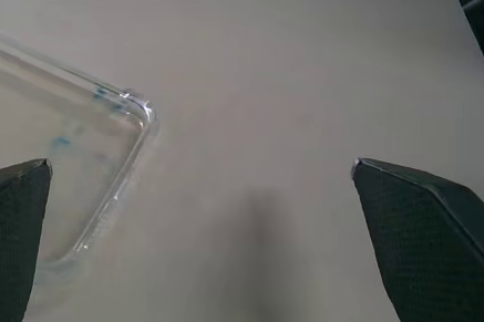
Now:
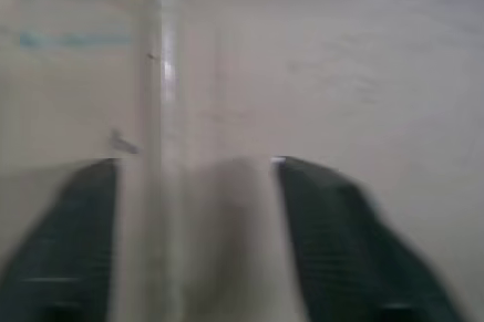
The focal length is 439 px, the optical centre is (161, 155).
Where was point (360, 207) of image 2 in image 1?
on the gripper
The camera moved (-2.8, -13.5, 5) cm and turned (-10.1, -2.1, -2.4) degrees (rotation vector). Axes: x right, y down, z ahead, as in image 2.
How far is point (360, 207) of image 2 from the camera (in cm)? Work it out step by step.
Match in image 1: it moves with the camera, so can't triangulate
Depth by eye ≈ 7.8 cm
